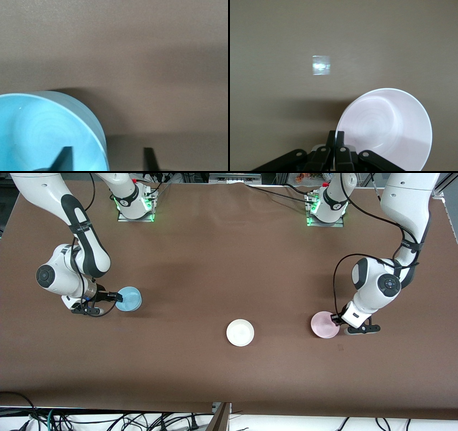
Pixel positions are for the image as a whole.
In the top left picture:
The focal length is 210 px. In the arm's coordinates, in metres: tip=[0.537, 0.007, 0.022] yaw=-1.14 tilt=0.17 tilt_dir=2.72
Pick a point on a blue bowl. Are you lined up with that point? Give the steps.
Blue bowl: pixel (18, 138)
Where the gripper would land: (114, 141)
Offset right in the picture: about -0.092 m
Offset up in the picture: about -0.001 m
Picture right, in the arm's axes = (cos(yaw), sin(yaw)) = (cos(-1.14), sin(-1.14)) = (0.418, -0.909)
Picture up, in the arm's axes = (-sin(yaw), cos(yaw)) = (0.909, 0.418)
Move = offset right * picture right + offset up * picture up = -0.092 * (0.418, -0.909) + (-0.001) * (0.909, 0.418) = (-0.039, 0.083) m
Goal = tip + move = (0.537, 0.007) + (-0.039, 0.083) = (0.498, 0.090) m
Distance to move = sqrt((-0.039)^2 + 0.083^2) = 0.092 m
Lined up (within 0.02 m)? 0.092 >= 0.02, so no
